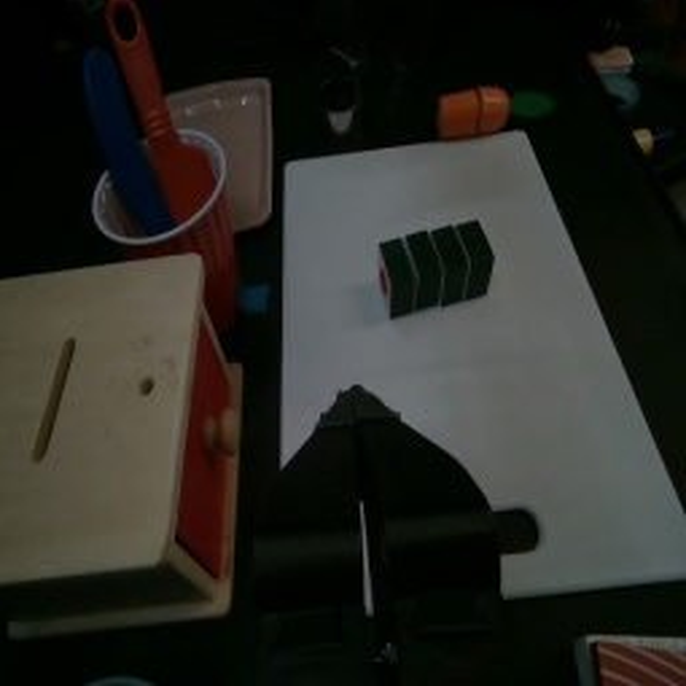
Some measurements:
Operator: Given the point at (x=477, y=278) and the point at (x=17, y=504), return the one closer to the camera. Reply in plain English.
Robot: Between the point at (x=477, y=278) and the point at (x=17, y=504), the one closer to the camera is the point at (x=17, y=504).
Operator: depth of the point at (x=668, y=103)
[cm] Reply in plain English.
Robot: The point at (x=668, y=103) has a depth from the camera of 53.2 cm.
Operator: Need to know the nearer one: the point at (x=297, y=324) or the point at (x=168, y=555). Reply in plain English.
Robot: Between the point at (x=297, y=324) and the point at (x=168, y=555), the one more in the foreground is the point at (x=168, y=555).
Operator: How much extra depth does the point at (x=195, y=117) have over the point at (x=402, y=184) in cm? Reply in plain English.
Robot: Subtracting the depth of the point at (x=402, y=184) from that of the point at (x=195, y=117) gives 9.9 cm.
